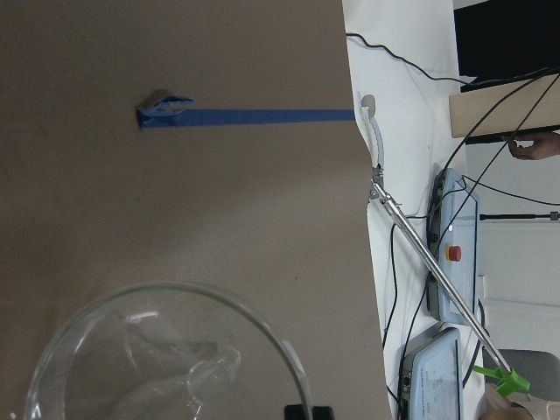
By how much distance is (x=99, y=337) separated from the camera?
0.19 meters

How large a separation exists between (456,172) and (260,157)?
2.059ft

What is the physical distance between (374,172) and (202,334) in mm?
410

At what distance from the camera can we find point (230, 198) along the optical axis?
25.2 cm

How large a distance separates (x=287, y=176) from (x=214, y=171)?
6.7 centimetres

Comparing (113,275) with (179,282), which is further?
(179,282)

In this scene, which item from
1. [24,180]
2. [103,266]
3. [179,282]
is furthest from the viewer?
[179,282]

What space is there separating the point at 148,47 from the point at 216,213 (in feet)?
0.32

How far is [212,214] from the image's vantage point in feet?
0.79

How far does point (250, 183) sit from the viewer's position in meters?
0.27

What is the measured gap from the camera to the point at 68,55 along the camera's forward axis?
0.598ft

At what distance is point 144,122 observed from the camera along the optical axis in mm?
210

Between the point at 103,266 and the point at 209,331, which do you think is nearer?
the point at 103,266

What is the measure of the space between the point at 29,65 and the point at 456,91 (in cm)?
89.3

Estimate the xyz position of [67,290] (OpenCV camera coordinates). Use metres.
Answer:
(-0.094, 0.035, 0.180)

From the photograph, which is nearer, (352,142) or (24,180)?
(24,180)

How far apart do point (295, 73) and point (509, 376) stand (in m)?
0.85

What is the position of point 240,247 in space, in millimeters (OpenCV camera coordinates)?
(-25, 23, 258)

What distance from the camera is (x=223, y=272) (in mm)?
247

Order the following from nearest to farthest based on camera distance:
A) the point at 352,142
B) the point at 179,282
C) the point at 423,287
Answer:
the point at 179,282 → the point at 352,142 → the point at 423,287

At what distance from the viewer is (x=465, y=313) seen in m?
0.73

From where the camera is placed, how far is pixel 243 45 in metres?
0.26

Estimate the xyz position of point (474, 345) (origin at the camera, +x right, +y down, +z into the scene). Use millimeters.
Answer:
(441, 303, 919)
